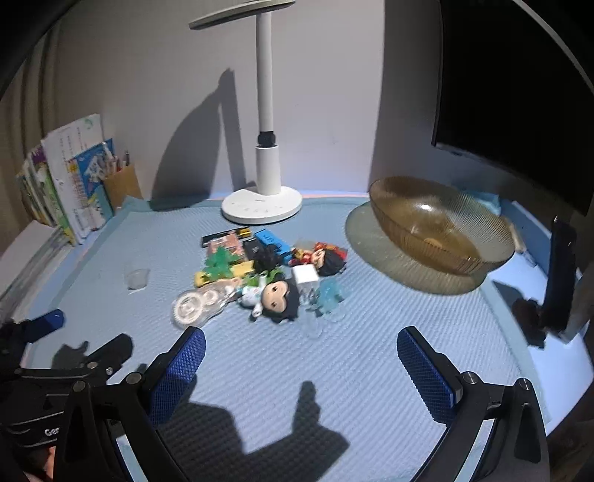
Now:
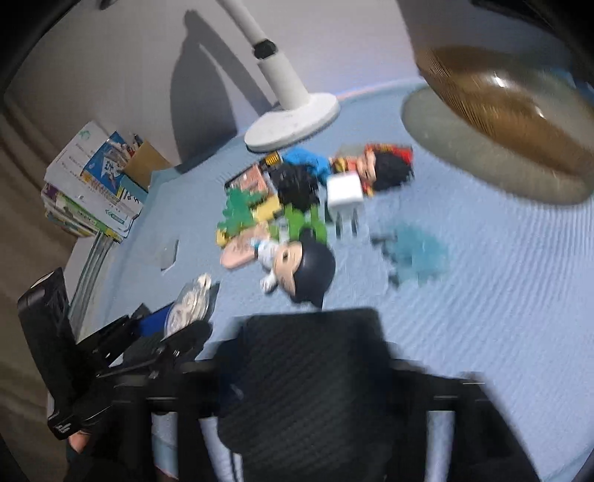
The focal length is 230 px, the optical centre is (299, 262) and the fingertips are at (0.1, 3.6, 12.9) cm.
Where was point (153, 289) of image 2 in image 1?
[119, 303]
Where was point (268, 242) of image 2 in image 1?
[249, 287]
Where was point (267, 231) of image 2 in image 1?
[242, 283]
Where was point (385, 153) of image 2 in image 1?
[331, 253]
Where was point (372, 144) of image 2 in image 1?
[322, 244]
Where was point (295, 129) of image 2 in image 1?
[266, 214]
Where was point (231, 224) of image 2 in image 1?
[212, 272]
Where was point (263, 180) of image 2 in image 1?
[239, 246]
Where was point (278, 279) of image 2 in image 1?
[265, 305]
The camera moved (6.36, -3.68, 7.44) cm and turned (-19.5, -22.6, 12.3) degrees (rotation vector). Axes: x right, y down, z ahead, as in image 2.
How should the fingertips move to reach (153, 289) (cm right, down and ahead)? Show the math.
Same point in image 1: (119, 303)
Lens distortion: too large to triangulate
Depth ~ 26.6 cm
Right of the camera ~ -19.8 cm
Down from the camera ~ 3.6 cm
Offset = (right, down, depth) - fingertips = (-19.8, 3.6, 26.6) - (0.1, 3.6, 12.9) = (-19.9, 0.0, 13.7) cm
Is that point where the fingertips would close? no
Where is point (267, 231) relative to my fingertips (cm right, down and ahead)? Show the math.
Same point in image 1: (242, 283)
Lens distortion: small
Corrected for the turn = (242, 283) rotated by (19.5, 22.6, -12.3) degrees = (331, 205)
Parallax in x = 331 - 267 = 64 px
Pixels from centre = 331 - 299 = 32 px
Depth = (focal length * move right - pixels from centre * move ahead) / parallax = (230 * 6.36 - 32 * 7.44) / 64 = (1462.8 - 238.08) / 64 = 1224.72 / 64 = 19.1 cm
Right of the camera = (x - centre x) * depth / focal length = (267 - 299) * 19.1 / 230 = -2.7 cm
Down from the camera = (y - centre y) * depth / focal length = (231 - 262) * 19.1 / 230 = -2.6 cm
Offset = (right, down, depth) - fingertips = (-2.7, -2.6, 19.1) - (0.1, 3.6, 12.9) = (-2.8, -6.2, 6.2) cm
Is that point where the fingertips would close? no
